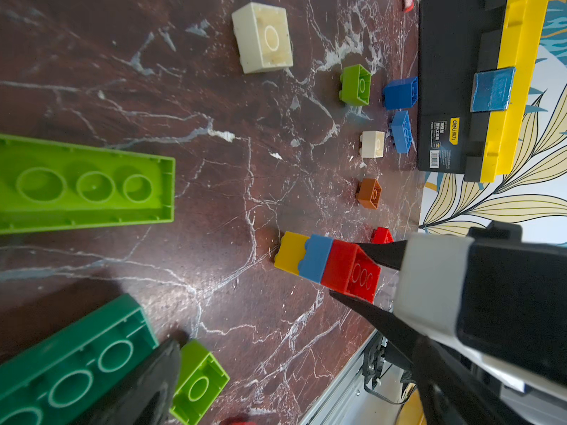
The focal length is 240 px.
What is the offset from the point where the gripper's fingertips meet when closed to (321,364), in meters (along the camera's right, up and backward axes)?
(0.047, -0.142, -0.225)

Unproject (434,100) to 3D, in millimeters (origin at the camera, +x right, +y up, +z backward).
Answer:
(322, 223, -487)

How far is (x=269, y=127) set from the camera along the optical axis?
193 millimetres

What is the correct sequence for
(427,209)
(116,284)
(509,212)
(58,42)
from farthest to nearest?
(427,209)
(509,212)
(116,284)
(58,42)

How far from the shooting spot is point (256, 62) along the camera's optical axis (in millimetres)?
153

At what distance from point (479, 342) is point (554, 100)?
80.4cm

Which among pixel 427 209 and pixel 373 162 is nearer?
pixel 373 162

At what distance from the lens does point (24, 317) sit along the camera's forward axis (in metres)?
0.11

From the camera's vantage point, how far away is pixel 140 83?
0.12 m

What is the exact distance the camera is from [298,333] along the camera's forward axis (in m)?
0.27

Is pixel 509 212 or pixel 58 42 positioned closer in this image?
pixel 58 42

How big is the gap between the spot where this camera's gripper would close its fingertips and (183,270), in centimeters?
9.2

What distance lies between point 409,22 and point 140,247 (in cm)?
52.8

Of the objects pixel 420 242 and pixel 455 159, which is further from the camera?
pixel 455 159

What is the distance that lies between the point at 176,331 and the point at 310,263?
98 mm

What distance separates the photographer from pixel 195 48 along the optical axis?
0.467 feet

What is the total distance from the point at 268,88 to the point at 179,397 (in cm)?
20.5

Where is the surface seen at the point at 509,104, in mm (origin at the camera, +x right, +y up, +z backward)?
(411, 184, -407)

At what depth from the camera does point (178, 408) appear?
0.14 metres

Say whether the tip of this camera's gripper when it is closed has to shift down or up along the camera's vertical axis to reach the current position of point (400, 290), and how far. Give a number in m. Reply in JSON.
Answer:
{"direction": "up", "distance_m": 0.025}

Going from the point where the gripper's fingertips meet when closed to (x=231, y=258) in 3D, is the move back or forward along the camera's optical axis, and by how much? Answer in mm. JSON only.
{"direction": "forward", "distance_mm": 88}

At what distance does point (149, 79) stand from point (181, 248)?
0.09m

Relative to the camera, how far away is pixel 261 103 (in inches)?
7.27

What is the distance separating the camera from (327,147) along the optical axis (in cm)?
26.3

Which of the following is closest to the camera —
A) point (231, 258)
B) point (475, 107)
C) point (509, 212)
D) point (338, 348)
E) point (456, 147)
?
point (231, 258)

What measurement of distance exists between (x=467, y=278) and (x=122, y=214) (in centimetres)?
14.0

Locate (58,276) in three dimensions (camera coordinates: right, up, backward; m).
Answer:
(-0.099, -0.027, -0.112)
